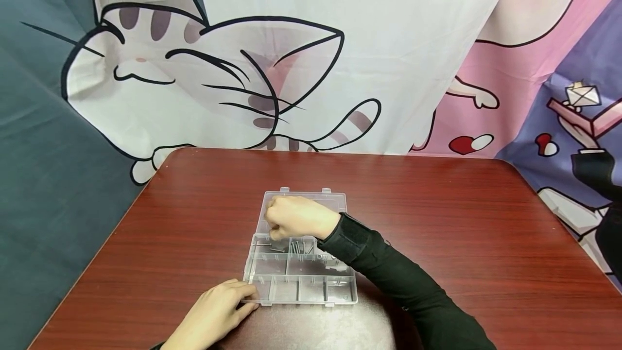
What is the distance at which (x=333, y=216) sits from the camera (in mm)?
337

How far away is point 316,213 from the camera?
13.05 inches

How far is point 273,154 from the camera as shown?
693mm

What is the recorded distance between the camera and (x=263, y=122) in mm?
607

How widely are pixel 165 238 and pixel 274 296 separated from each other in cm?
26.5

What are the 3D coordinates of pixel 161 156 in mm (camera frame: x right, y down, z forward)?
(-428, -56, 630)

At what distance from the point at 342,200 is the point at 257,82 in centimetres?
35.6

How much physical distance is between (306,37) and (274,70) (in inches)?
3.89

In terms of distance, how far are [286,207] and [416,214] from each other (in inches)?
13.65

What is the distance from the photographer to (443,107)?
22.13 inches

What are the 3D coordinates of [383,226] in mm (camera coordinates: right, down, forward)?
(145, 127, 519)

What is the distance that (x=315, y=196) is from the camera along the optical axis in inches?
22.50

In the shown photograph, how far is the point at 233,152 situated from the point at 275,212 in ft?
1.323

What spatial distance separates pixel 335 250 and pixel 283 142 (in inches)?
16.67

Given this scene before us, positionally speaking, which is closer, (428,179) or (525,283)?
(525,283)

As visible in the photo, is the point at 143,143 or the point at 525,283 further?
the point at 143,143

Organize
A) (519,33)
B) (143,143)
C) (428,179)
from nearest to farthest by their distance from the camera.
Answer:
(519,33)
(143,143)
(428,179)

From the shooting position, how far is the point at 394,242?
491 mm

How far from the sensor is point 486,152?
0.683 meters

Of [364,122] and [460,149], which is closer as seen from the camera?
[364,122]

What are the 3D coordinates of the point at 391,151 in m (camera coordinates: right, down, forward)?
(0.218, -0.079, 0.689)

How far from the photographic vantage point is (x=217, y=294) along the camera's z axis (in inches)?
12.90

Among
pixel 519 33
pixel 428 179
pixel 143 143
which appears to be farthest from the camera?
pixel 428 179
